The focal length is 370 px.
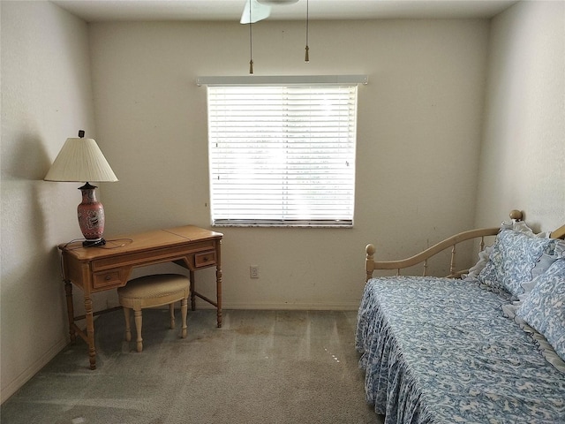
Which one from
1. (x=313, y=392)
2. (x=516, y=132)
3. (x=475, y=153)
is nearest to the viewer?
(x=313, y=392)

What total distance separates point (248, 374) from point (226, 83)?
2.12m

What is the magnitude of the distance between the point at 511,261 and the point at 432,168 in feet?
3.51

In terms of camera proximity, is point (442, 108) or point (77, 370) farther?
point (442, 108)

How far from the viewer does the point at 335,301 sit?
322 cm

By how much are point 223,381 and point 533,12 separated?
299cm

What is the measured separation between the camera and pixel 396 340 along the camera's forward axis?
1719 mm

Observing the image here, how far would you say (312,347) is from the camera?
8.57ft

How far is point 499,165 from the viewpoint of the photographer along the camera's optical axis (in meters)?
2.74

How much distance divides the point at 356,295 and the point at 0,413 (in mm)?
2490

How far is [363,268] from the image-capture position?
3186mm

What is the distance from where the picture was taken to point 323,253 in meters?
3.17

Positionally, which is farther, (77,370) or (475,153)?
(475,153)

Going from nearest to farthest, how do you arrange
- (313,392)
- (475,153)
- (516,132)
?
1. (313,392)
2. (516,132)
3. (475,153)

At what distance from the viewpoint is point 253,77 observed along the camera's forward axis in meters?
2.92

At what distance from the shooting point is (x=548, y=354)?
154cm

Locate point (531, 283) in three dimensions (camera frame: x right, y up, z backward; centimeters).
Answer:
(128, -37, -192)

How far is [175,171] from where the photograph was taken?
3.09 metres

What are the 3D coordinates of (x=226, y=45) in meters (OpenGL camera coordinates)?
(-0.44, 1.31, -2.92)

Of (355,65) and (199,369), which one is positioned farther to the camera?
(355,65)

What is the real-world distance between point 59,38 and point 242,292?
2338 mm

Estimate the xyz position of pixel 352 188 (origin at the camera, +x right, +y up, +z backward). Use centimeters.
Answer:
(58, 19, -309)

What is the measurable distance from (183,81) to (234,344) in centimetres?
206
